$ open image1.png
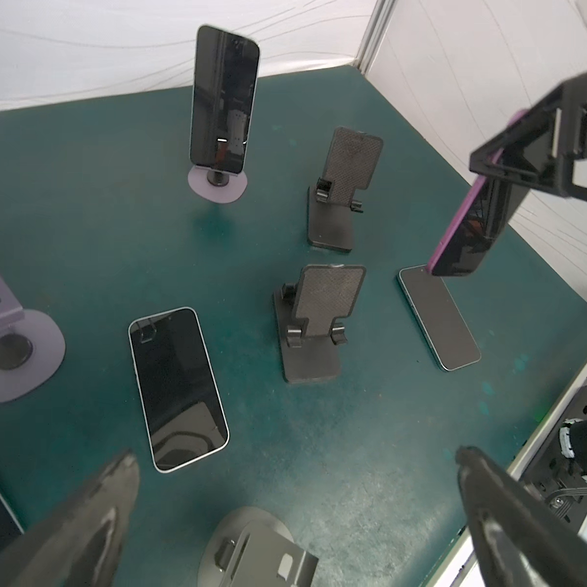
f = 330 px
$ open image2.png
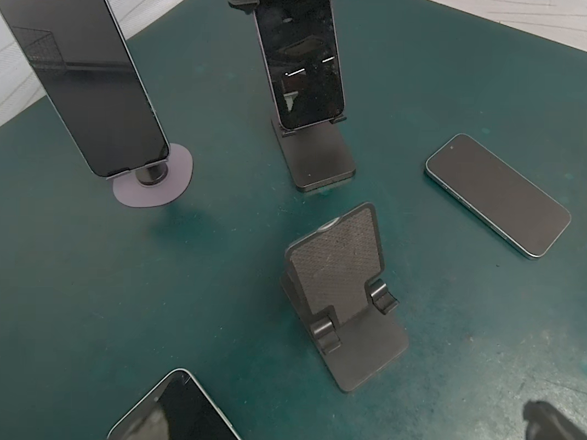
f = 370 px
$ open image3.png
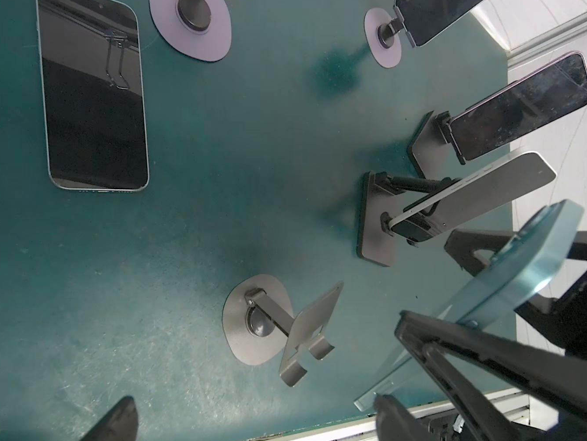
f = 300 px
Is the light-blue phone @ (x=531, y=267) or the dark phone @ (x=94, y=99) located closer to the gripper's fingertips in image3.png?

light-blue phone

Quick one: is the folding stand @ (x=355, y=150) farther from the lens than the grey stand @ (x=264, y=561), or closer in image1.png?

farther

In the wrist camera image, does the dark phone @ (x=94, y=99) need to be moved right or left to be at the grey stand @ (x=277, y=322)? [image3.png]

right

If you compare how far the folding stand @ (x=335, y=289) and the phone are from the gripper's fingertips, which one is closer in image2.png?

folding stand

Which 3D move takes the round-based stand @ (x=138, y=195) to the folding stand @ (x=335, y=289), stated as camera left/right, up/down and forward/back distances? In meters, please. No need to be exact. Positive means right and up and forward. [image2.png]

[0.21, -0.07, -0.13]

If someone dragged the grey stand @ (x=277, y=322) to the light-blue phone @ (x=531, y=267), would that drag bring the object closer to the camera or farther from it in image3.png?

closer

